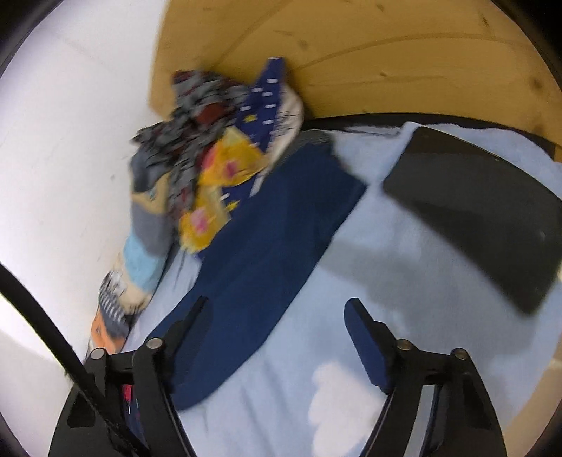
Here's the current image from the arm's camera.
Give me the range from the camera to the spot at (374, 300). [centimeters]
I'd estimate 16.3 centimeters.
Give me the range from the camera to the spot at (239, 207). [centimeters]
I'd estimate 27.3 centimeters.
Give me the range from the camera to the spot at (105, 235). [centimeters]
I'd estimate 87.0 centimeters.
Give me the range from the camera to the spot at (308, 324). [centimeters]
I'd estimate 19.4 centimeters.
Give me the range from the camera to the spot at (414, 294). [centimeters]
I'd estimate 13.9 centimeters.
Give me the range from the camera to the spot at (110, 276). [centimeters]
I'd estimate 57.8 centimeters.
